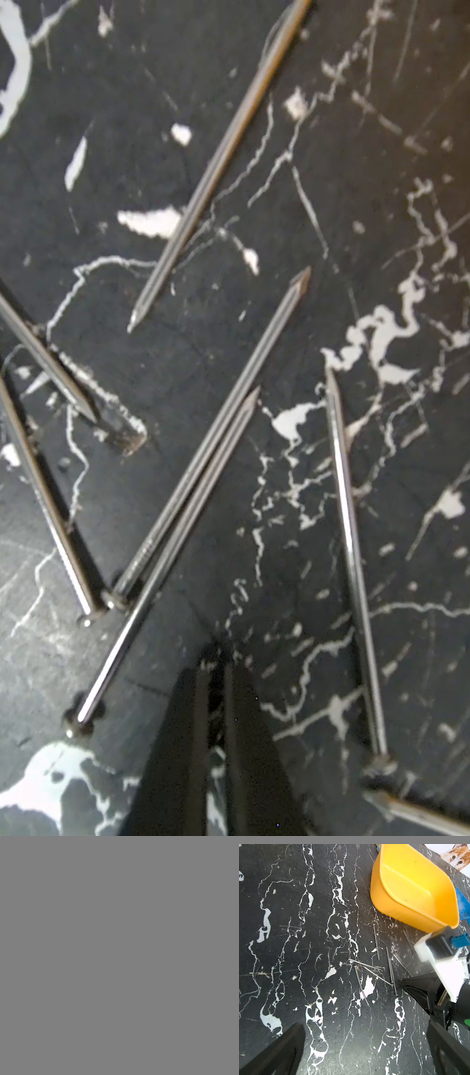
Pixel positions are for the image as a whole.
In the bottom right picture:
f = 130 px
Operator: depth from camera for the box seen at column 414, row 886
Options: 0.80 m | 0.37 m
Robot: 0.37 m
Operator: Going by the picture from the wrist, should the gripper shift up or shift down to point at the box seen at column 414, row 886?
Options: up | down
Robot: up
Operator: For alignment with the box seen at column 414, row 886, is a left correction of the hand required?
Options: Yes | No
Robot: No
